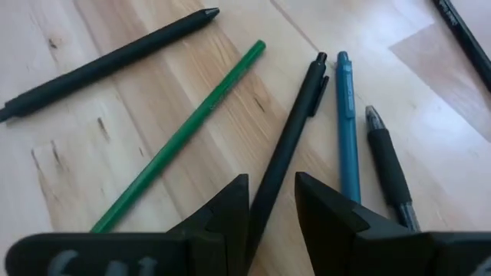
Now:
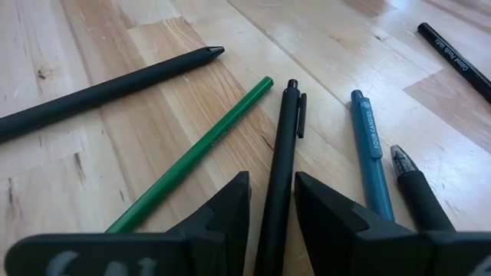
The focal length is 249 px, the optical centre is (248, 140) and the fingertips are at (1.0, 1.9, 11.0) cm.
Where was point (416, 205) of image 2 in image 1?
[379, 157]
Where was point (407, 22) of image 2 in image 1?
out of view
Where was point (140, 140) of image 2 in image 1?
[151, 105]
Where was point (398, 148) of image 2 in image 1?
[372, 108]
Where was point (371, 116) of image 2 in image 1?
[351, 80]
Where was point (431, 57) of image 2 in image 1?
[425, 9]
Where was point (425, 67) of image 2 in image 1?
[415, 22]
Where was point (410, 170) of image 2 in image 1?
[379, 128]
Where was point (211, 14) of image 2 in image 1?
out of view
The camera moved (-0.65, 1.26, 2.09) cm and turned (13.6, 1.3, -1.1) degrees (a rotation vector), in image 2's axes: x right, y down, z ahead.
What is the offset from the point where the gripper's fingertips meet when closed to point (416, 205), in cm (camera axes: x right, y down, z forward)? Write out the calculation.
Same point in image 1: (379, 157)
Lens distortion: small
With the camera's turn undone = (379, 157) rotated by (-13.6, -1.3, 1.1) degrees = (377, 221)
Shift in x = 377 - 416 = -39 px
Pixels from centre = 377 - 248 = 129 px
Depth = (focal length · move right - pixels from centre · move ahead) / shift = (249 · (-0.65) - 129 · 2.09) / (-39) = (-161.85 - 269.61) / (-39) = -431.46 / (-39) = 11.1 cm
Right of the camera = (x - centre x) · depth / focal length = (416 - 248) · 11.1 / 249 = 7.5 cm
Down from the camera = (y - centre y) · depth / focal length = (205 - 140) · 11.1 / 249 = 2.9 cm
Offset = (right, down, depth) - fingertips = (7.5, 2.9, 11.1) - (1.0, 1.9, 11.0) = (6.5, 1.0, 0.1) cm
Would the fingertips close on that exact spot? no
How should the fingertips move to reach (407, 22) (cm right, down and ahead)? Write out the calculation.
Same point in image 1: out of view, so can't triangulate
Depth by eye ≈ 20.3 cm
Right of the camera ≈ 13.2 cm
Down from the camera ≈ -9.7 cm
Offset = (right, down, depth) - fingertips = (13.2, -9.7, 20.3) - (1.0, 1.9, 11.0) = (12.2, -11.6, 9.3) cm
Would the fingertips close on that exact spot? no
